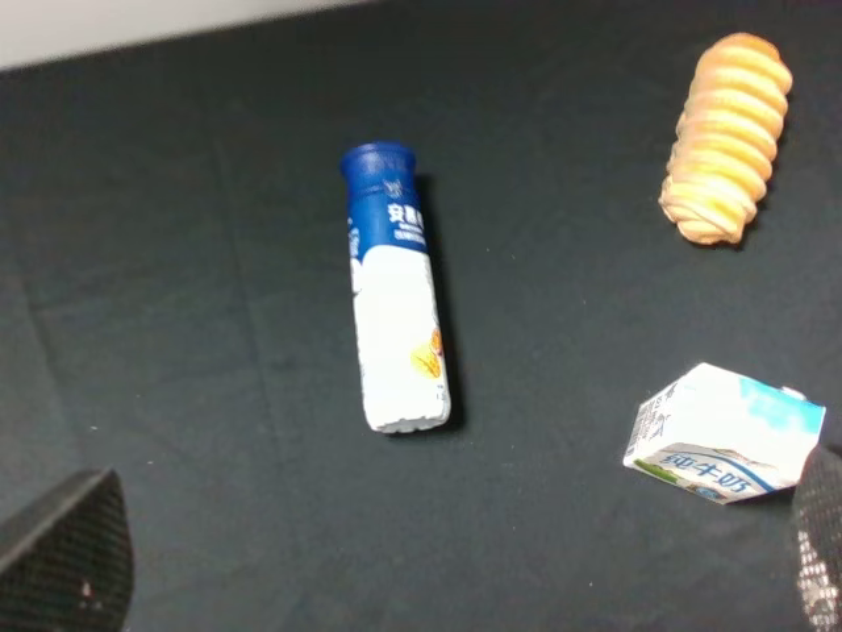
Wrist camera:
* **the bottle located at column 396, row 316 actual length:** 179mm
* **the bottle located at column 396, row 316 breadth:** 49mm
* **estimated depth of the bottle located at column 396, row 316:** 467mm
